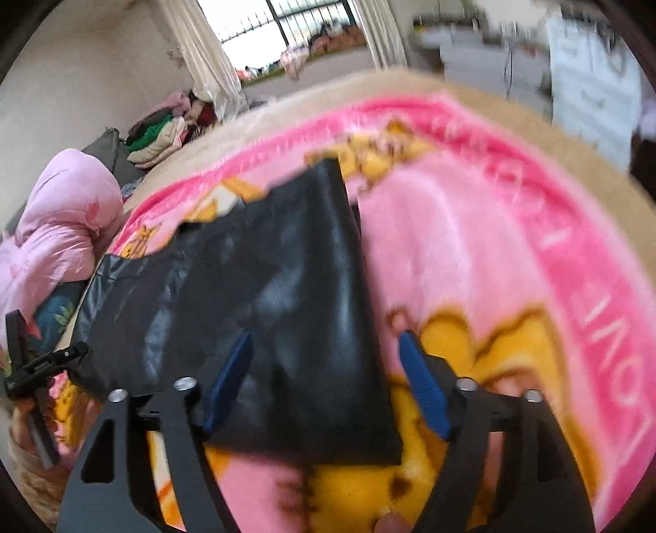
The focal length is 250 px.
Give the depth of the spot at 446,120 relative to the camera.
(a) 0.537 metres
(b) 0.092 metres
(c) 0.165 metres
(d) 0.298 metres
d
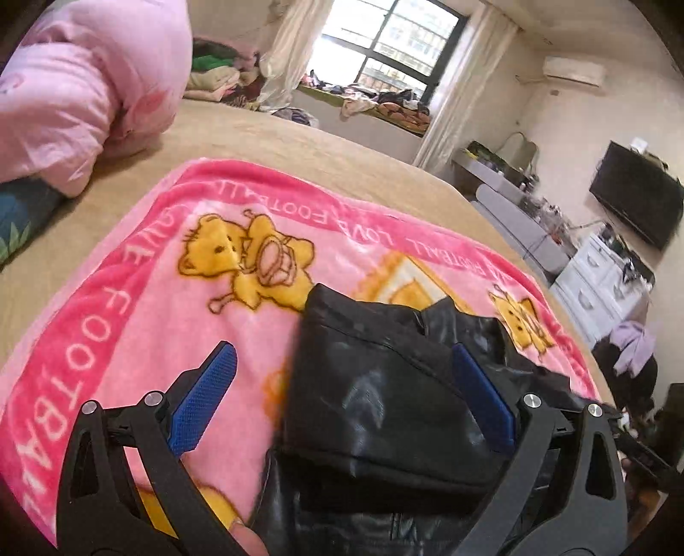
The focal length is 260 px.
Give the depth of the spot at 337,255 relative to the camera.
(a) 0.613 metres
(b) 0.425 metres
b
